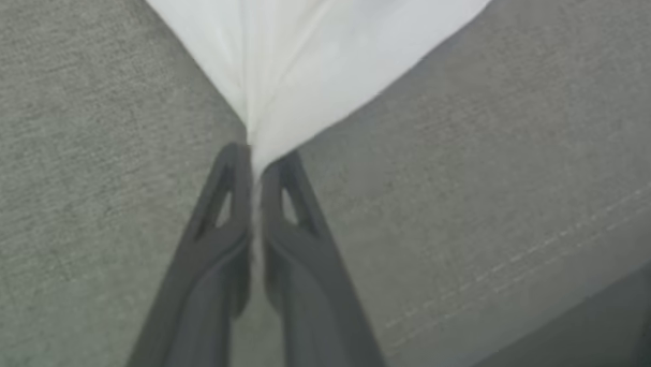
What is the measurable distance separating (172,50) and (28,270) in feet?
0.23

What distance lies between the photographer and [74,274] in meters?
0.14

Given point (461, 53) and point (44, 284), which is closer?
point (44, 284)

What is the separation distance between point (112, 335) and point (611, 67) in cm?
18.0

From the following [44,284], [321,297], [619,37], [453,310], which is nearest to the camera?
[321,297]

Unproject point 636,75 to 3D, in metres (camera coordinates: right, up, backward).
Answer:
(0.108, 0.038, -0.188)

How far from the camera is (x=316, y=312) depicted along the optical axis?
2.77 inches

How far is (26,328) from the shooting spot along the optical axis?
0.429ft

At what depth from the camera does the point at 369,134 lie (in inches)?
6.28

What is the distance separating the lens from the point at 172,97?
0.14 m

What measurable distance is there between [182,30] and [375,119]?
0.206 feet

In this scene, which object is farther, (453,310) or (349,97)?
(453,310)

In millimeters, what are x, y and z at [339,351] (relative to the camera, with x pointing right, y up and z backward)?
(1, -20, -66)

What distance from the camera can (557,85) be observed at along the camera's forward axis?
17.9 cm

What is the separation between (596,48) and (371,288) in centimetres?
11.4

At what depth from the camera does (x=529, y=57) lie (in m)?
0.18

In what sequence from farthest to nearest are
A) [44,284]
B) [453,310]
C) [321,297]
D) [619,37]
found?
1. [619,37]
2. [453,310]
3. [44,284]
4. [321,297]

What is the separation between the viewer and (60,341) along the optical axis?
0.435 ft

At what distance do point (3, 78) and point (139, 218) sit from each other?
2.13 inches

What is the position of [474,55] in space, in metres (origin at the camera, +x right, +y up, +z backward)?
(0.048, 0.042, -0.171)

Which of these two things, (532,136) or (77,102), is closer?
(77,102)

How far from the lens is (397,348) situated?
0.521 feet

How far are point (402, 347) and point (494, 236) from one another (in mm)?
44
